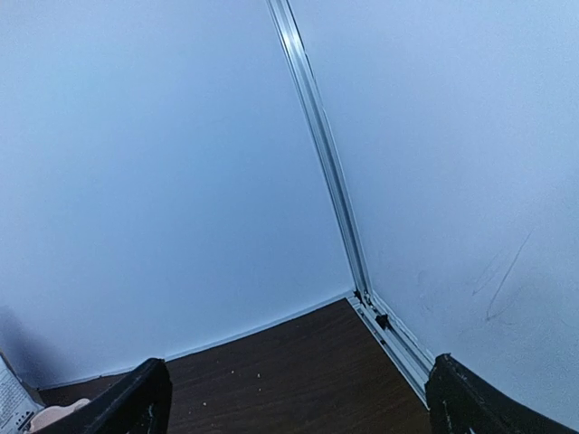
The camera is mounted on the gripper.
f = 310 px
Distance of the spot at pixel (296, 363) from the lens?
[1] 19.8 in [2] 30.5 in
[1] 19.8 in

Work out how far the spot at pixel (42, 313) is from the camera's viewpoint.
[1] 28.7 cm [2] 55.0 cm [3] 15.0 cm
[2] 55.0 cm

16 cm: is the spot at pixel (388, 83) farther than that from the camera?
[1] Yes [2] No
[1] Yes

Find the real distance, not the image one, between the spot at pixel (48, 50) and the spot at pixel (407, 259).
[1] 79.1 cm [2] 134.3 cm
[1] 79.1 cm

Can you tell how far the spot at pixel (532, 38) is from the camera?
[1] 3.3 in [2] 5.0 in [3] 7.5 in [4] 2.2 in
[2] 5.0 in

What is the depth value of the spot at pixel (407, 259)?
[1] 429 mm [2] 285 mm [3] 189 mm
[1] 429 mm

